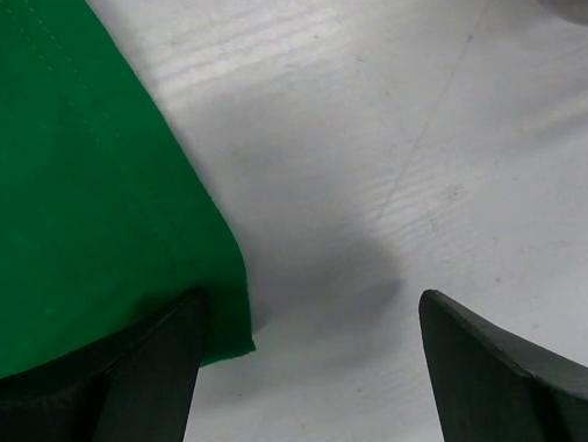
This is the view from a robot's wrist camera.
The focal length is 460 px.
[request] The spot at pixel column 131, row 164: more than 0.3 m from the lens or not?
[reply] no
[request] Based on this photo, what's the distance between the spot at pixel column 531, row 45 and the spot at pixel column 238, row 193 (m)?
[reply] 0.11
[request] Let me know the depth of the spot at pixel column 438, row 306. Give it in m.
[reply] 0.13
[request] How much distance separates the camera from the spot at pixel column 238, row 193 (m)?
[reply] 0.15
[request] depth of the spot at pixel column 496, row 380
Give it in m.
[reply] 0.09
[request] I'd like the distance from the camera to the spot at pixel column 531, row 45. Give it in m.
[reply] 0.15
[request] Which lies at the greater depth: the spot at pixel column 29, row 162 or the spot at pixel column 391, row 408?
[reply] spot at pixel column 391, row 408
